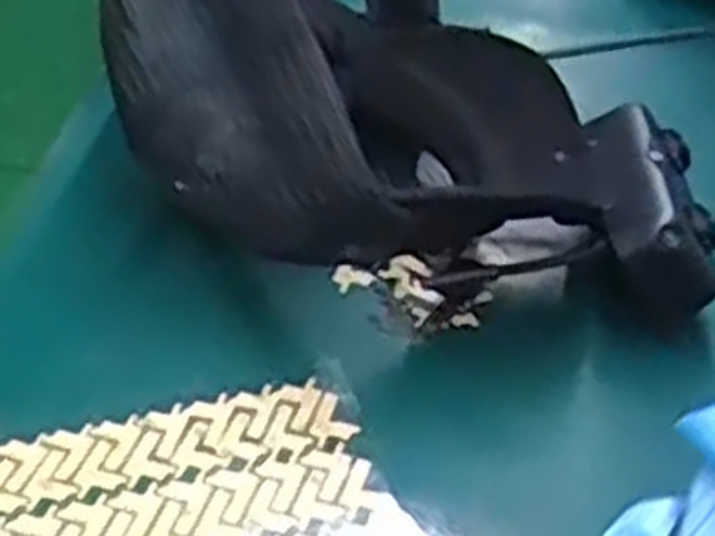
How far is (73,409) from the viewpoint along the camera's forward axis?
44.9 centimetres

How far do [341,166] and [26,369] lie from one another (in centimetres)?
13.9

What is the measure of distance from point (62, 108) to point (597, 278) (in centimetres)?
25.7

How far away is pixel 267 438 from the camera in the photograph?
445 mm

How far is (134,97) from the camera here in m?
0.477

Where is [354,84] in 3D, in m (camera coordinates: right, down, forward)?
(-0.001, -0.082, 0.558)

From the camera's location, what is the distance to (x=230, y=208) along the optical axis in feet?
1.536

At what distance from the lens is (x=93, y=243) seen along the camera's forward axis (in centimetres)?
49.8

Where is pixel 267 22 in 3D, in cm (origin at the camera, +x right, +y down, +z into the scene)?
(-3.4, -9.3, 47.3)

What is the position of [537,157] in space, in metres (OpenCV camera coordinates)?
(0.075, -0.046, 0.526)

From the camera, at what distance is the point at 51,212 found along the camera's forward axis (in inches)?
19.72

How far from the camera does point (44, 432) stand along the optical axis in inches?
17.33

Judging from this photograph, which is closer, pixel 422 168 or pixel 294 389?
pixel 294 389

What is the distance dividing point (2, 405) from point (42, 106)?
18.5 cm

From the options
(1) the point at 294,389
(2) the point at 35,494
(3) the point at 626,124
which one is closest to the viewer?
(2) the point at 35,494

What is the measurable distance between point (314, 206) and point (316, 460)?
89 millimetres

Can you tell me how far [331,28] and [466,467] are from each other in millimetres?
224

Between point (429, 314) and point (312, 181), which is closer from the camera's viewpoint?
point (312, 181)

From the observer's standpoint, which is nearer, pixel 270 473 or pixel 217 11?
pixel 270 473

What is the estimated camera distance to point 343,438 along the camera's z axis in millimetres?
447

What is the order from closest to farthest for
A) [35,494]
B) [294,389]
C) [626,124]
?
1. [35,494]
2. [294,389]
3. [626,124]

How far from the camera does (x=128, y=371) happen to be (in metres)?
0.464

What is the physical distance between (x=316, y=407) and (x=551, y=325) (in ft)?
0.342
